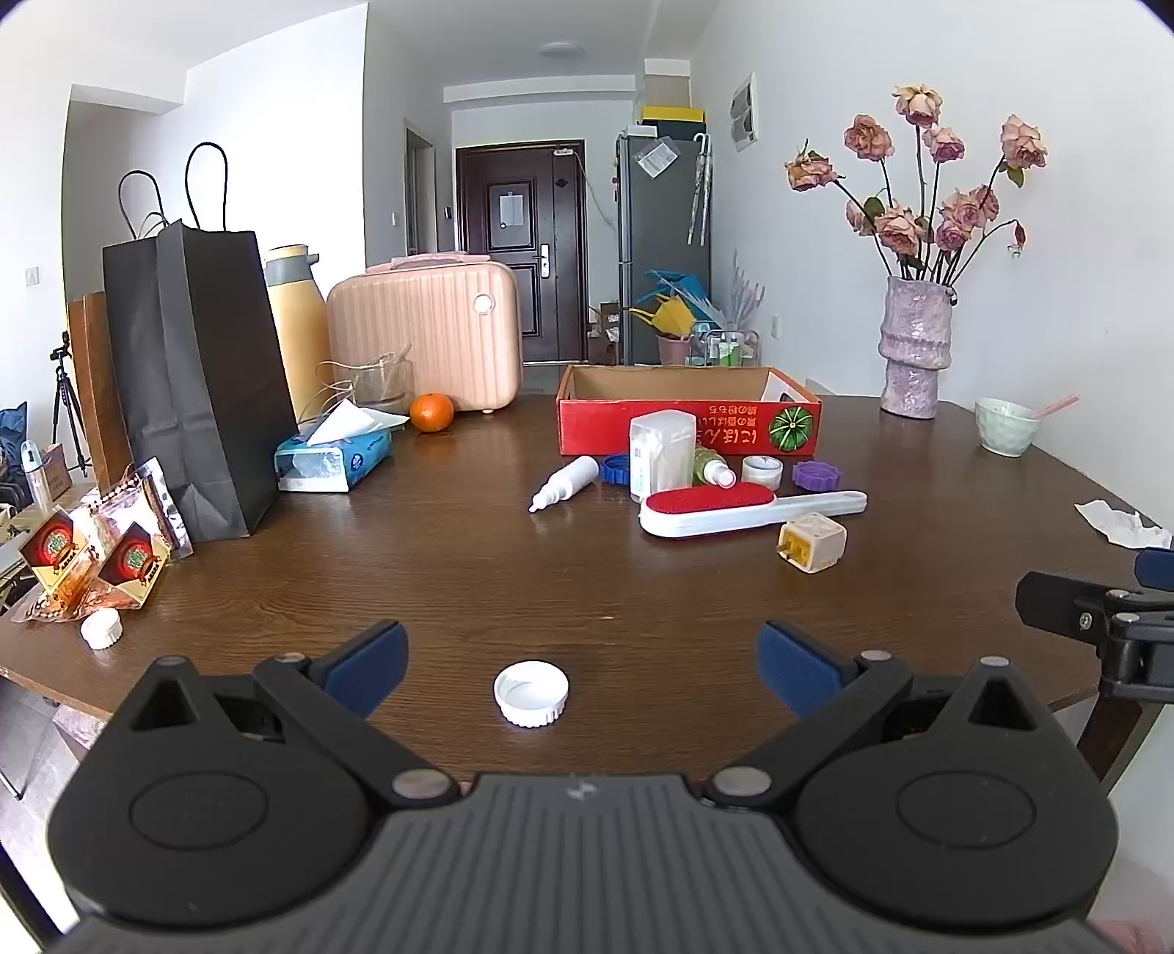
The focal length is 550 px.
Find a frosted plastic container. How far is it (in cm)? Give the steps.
Position in the image: (662, 439)
Endpoints: (629, 456), (693, 456)
Span in the image = 693 - 629 = 64 px
Physical span: about 6.2 cm
Depth = focal length * physical span / span in the image = 550 * 6.2 / 64 = 53.3 cm
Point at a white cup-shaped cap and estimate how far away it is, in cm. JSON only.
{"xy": [532, 690], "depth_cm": 29.4}
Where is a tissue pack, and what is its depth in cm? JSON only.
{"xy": [328, 468], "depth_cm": 56.5}
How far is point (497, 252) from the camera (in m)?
4.623
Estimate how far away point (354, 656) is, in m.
0.106
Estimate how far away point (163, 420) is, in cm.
42.5
